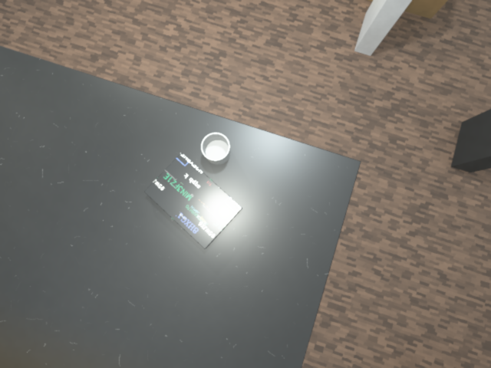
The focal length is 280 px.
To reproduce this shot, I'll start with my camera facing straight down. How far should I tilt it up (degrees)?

7

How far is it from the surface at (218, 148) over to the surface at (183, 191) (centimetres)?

12

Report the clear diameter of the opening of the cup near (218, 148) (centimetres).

6

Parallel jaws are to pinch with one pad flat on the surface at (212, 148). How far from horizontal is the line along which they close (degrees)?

89

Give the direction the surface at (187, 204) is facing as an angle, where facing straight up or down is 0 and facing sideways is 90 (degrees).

0

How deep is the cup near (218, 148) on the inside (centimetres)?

4

